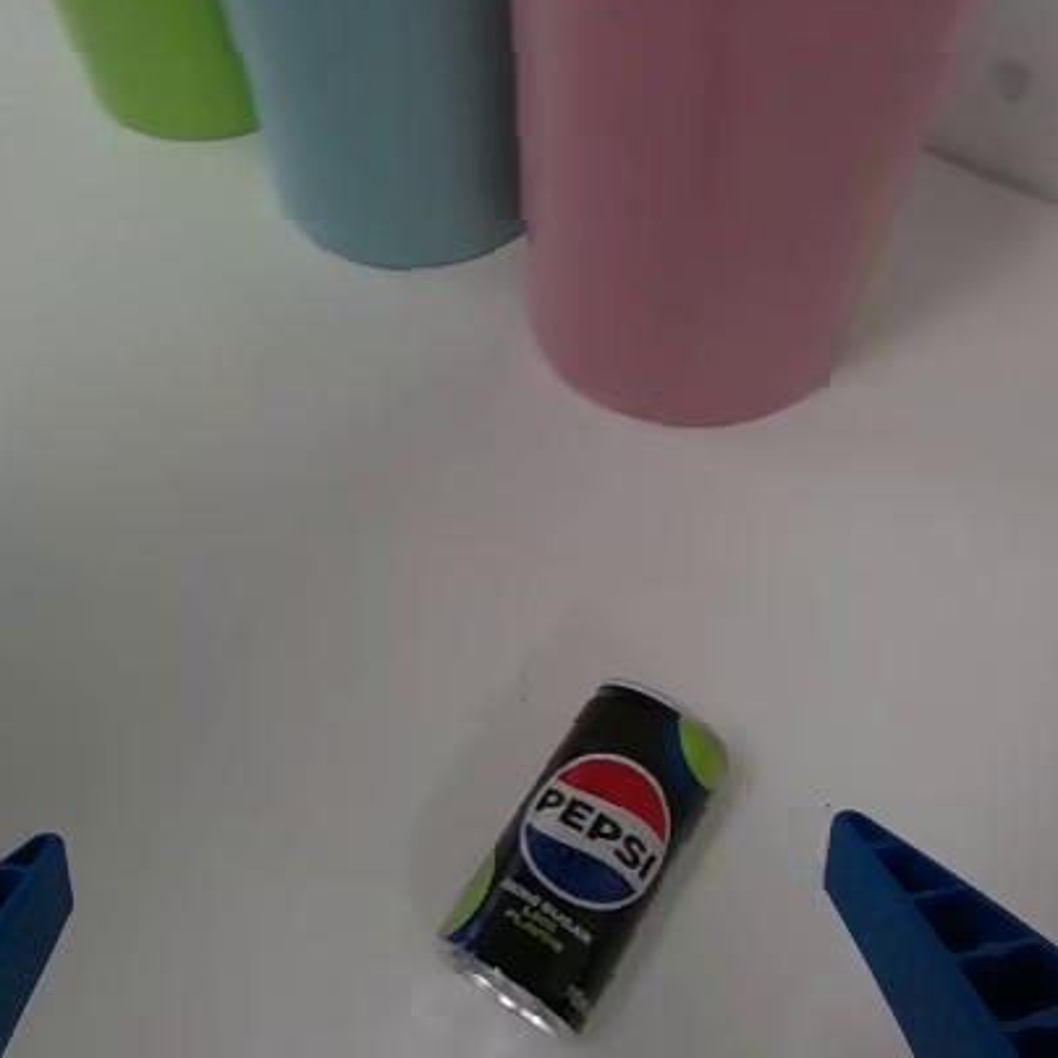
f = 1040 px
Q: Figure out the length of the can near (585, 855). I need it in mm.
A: 104 millimeters.
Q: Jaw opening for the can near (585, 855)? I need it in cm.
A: 4.9 centimeters.
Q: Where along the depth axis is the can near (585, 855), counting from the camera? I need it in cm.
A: 31.2 centimeters.
